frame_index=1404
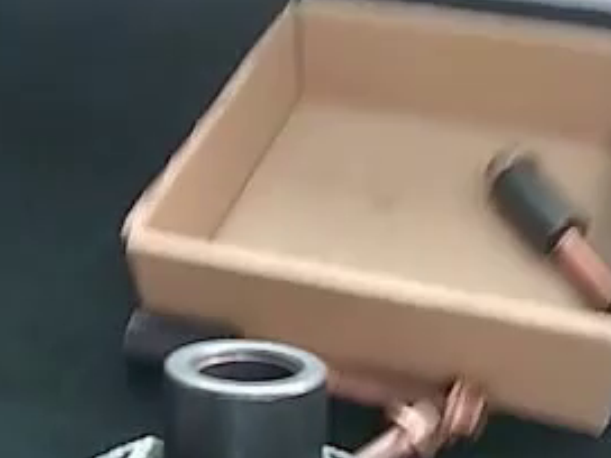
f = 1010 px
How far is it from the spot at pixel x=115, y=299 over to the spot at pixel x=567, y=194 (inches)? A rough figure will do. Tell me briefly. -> Roughly 7 inches.
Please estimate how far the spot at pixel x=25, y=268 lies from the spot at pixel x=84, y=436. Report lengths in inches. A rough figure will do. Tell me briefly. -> Roughly 4 inches in a straight line.
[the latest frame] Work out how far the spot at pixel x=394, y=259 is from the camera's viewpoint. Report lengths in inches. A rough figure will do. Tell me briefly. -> Maybe 15 inches.
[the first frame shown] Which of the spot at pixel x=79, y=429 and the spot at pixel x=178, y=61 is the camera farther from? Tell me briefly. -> The spot at pixel x=178, y=61 is further.
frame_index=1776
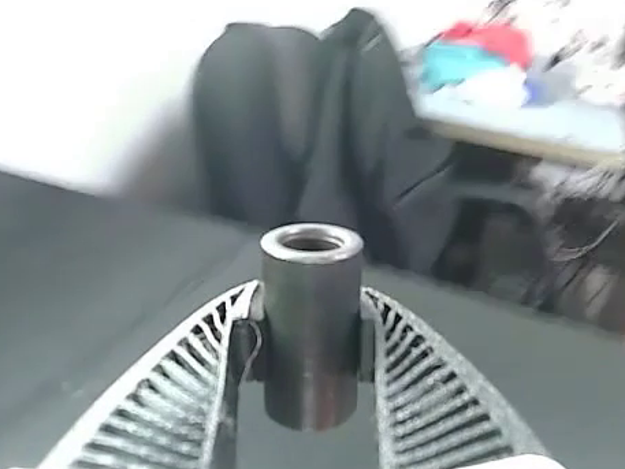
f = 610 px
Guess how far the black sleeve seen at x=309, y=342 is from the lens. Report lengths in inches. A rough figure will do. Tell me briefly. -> 5 inches, roughly.
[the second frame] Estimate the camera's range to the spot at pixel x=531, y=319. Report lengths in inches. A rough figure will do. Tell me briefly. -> The camera is 16 inches from the spot at pixel x=531, y=319.
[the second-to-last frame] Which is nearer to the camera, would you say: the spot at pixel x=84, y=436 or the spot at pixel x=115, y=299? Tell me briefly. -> I'd say the spot at pixel x=84, y=436.
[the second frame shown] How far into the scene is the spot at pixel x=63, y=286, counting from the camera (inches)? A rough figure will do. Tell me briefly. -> 18 inches from the camera.
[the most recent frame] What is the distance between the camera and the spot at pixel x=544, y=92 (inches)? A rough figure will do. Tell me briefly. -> Close to 39 inches.
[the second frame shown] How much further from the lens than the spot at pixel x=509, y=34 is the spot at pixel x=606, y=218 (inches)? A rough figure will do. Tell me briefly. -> It's 15 inches deeper.
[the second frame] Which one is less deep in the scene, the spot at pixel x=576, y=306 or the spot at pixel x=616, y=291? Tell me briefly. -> The closer one is the spot at pixel x=616, y=291.
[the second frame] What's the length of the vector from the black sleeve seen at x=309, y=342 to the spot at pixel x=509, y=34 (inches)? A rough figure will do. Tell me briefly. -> Close to 37 inches.
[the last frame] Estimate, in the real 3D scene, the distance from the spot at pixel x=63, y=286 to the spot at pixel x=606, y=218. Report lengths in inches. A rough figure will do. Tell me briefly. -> roughly 47 inches
